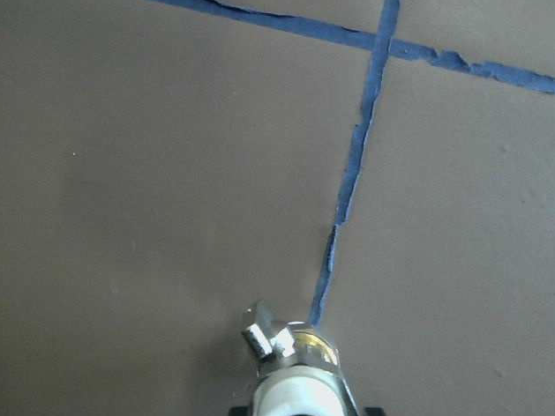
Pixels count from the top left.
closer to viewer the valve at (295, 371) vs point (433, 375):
The valve at (295, 371)
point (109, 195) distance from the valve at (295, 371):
143 millimetres
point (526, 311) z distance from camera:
232 millimetres
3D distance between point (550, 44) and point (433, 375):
201 millimetres
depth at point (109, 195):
234 millimetres
